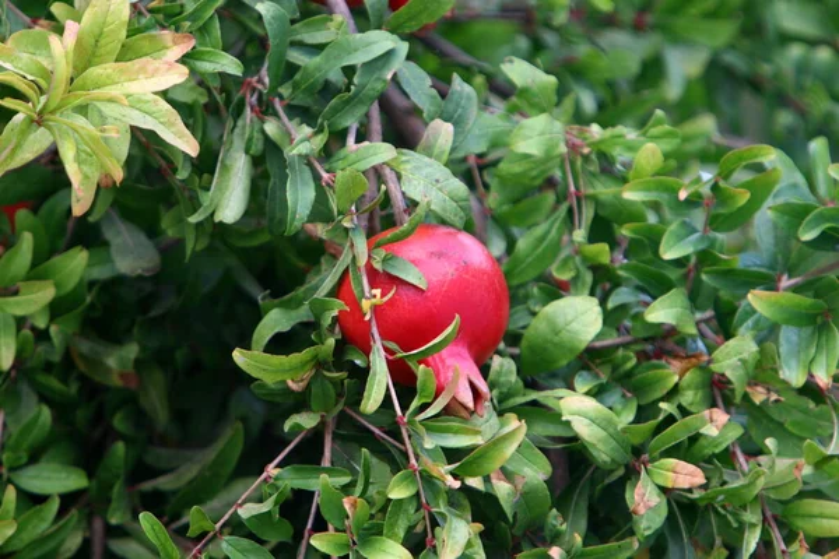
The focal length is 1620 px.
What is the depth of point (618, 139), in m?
0.852
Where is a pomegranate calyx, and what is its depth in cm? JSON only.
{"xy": [466, 380], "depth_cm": 72.1}
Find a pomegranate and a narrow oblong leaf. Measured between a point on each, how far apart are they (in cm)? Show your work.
Pomegranate: pixel (436, 310), depth ≈ 72.9 cm
Narrow oblong leaf: pixel (560, 333), depth ≈ 78.8 cm
Offset across the image ≈ 6.2 cm
Depth offset = 78.8 − 72.9 = 5.9 cm
Total distance = √(offset across the image² + depth offset²) = √(6.2² + 5.9²) = 8.6 cm
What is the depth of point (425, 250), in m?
0.741
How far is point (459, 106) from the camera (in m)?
0.821
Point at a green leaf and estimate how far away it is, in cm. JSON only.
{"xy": [132, 77], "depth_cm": 69.4}
